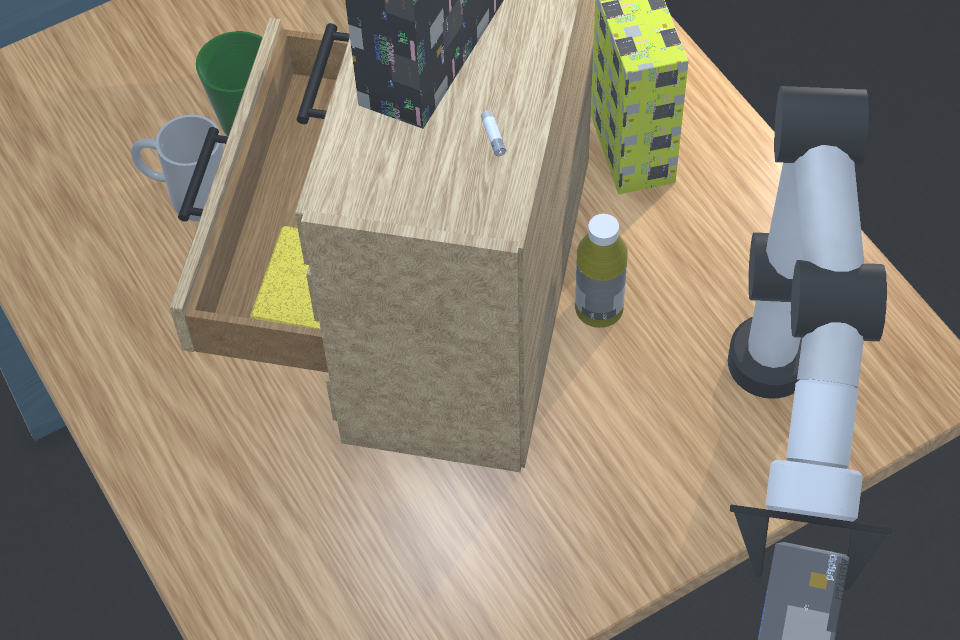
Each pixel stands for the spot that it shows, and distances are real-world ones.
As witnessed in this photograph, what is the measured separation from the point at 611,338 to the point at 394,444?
0.26 meters

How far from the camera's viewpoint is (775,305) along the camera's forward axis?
5.757 ft

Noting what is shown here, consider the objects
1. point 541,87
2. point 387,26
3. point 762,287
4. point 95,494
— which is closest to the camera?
point 387,26

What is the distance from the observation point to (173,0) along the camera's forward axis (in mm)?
2184

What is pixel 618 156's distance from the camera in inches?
77.41

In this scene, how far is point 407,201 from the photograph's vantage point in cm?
154.0

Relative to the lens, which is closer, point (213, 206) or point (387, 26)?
point (387, 26)

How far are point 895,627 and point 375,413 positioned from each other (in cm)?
124.1

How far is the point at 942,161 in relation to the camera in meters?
3.20

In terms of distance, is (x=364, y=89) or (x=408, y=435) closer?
(x=364, y=89)

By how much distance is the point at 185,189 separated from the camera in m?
1.96

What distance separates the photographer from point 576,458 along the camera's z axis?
1.83 m

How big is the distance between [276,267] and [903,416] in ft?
2.12

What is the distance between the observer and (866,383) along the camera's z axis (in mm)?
1873

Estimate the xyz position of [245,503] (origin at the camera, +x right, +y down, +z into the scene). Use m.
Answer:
(-0.232, 0.182, 1.816)

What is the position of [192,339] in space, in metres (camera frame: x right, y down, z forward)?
(-0.278, 0.019, 1.773)

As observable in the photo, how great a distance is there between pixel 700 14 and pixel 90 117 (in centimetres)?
159.4

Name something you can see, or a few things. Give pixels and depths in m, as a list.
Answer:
- box [638, 91]: 1.870 m
- mug [176, 156]: 2.000 m
